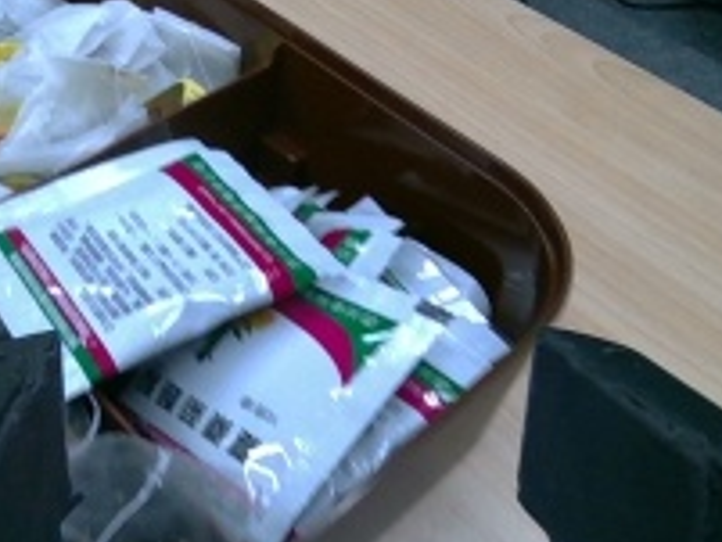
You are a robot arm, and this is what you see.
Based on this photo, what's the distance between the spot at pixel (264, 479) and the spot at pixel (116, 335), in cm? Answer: Approximately 4.7 centimeters.
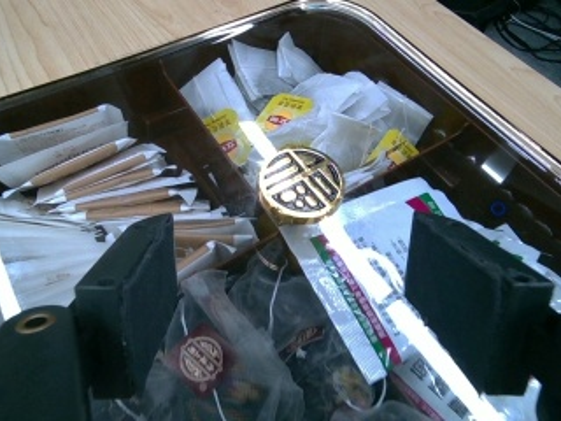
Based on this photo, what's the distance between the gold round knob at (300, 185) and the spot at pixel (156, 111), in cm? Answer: Approximately 12.2 centimeters.
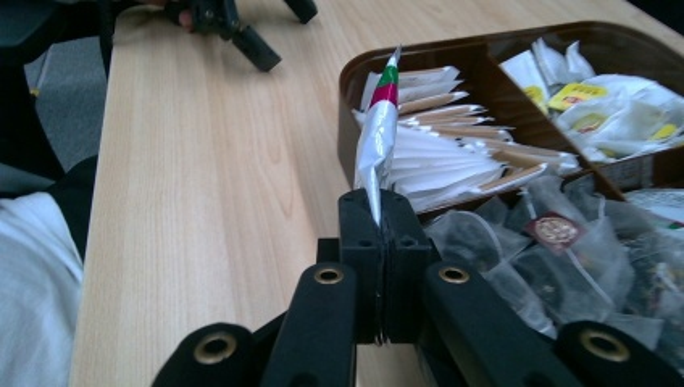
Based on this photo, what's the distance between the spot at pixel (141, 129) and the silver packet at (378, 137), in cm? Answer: Approximately 22.8 centimeters.
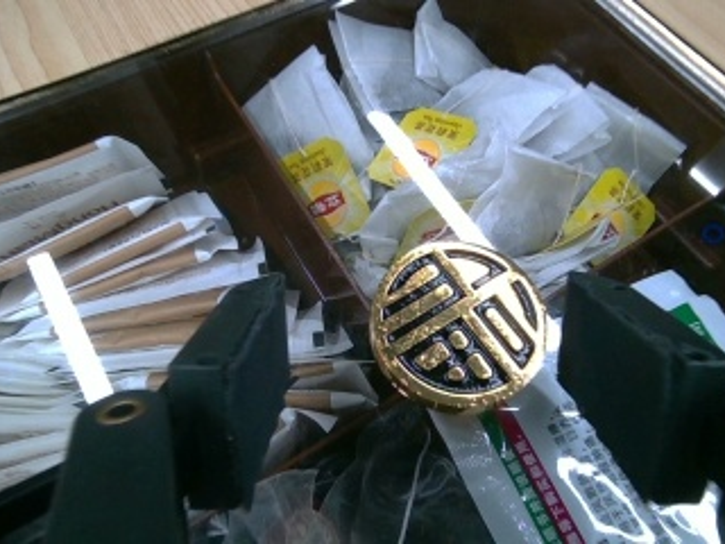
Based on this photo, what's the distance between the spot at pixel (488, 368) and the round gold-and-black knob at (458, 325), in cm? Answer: Approximately 1.0 centimeters.
